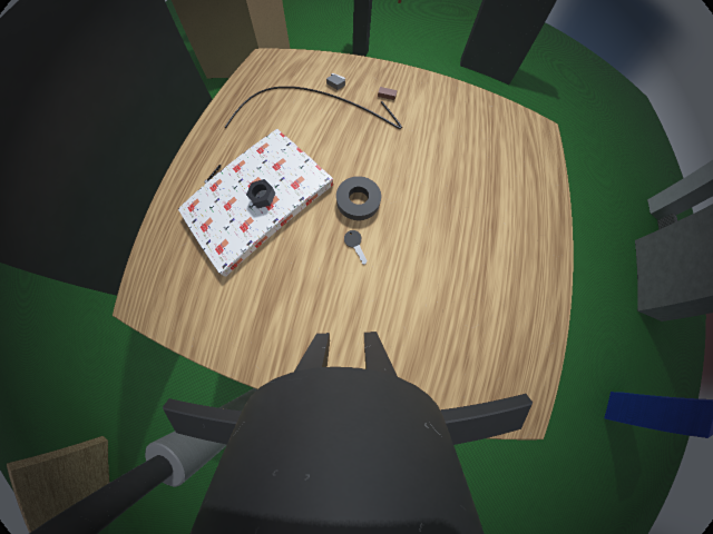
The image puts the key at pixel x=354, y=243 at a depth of forty-one centimetres.
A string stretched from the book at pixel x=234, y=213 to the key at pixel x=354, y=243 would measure twenty centimetres.
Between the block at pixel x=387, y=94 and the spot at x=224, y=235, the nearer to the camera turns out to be the spot at x=224, y=235.
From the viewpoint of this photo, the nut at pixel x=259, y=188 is forty centimetres away.
